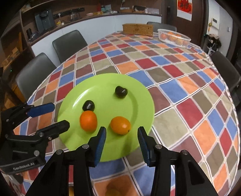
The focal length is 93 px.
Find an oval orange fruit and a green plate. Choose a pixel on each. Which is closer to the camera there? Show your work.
Oval orange fruit: at (120, 125), depth: about 15.4 cm
Green plate: at (105, 84), depth: about 24.2 cm
Comparison: 15.4 < 24.2
Closer to the camera: oval orange fruit
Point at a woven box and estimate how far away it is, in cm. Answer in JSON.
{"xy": [137, 29], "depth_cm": 56.3}
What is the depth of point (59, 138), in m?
0.171
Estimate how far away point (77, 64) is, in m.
0.365
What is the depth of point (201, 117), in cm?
17.1
